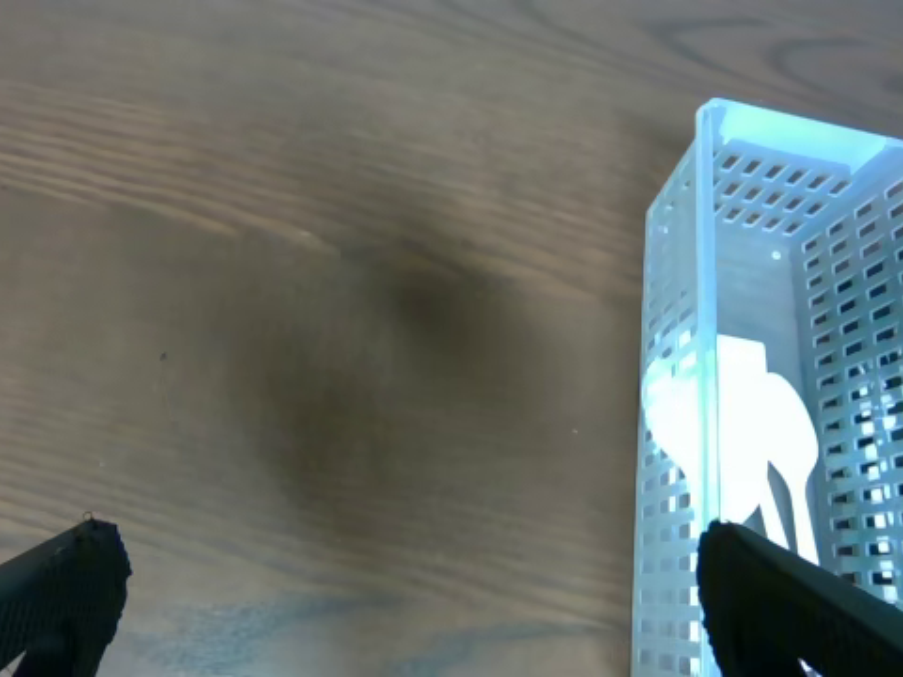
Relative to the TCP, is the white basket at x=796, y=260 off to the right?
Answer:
Yes.
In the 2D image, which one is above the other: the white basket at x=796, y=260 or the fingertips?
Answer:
The white basket at x=796, y=260.
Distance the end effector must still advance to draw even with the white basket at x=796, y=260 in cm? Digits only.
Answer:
30.6
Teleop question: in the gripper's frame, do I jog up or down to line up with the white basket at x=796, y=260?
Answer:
down
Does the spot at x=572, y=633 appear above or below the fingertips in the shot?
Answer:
Below.
